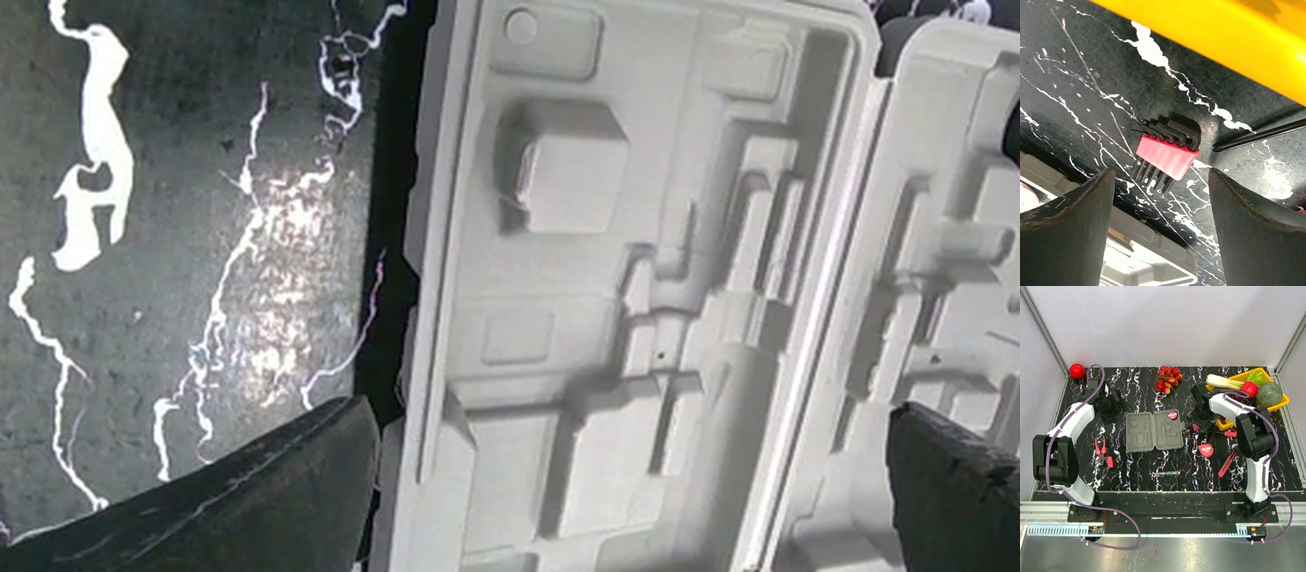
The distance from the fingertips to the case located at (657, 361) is 12 cm.
